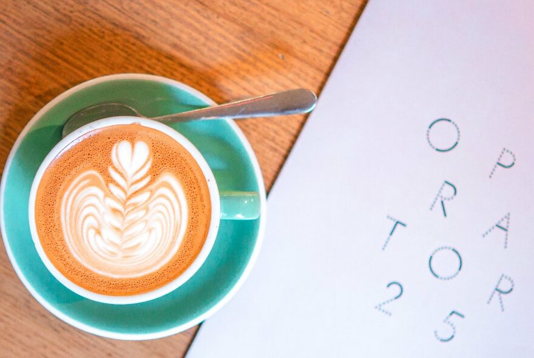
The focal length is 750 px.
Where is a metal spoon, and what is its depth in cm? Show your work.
Location: (212, 112)
Edges: (68, 119), (315, 101)
Span in pixels = sqrt((315 - 68)**2 + (119 - 101)**2) = 248 px
Actual span ~ 12.5 cm
Depth = focal length * actual span / span in pixels = 750 * 12.5 / 248 = 37.8 cm
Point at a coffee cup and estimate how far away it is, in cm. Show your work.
Location: (128, 209)
Edges: (30, 218), (258, 198)
Span in pixels = sqrt((258 - 30)**2 + (218 - 198)**2) = 229 px
Actual span ~ 11.3 cm
Depth = focal length * actual span / span in pixels = 750 * 11.3 / 229 = 37.0 cm
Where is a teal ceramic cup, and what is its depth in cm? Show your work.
Location: (217, 206)
Edges: (28, 207), (259, 207)
Span in pixels = 259 - 28 = 231 px
Actual span ~ 11.3 cm
Depth = focal length * actual span / span in pixels = 750 * 11.3 / 231 = 36.7 cm
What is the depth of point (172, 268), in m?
0.375
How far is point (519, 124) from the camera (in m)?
0.413
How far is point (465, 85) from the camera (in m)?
0.409
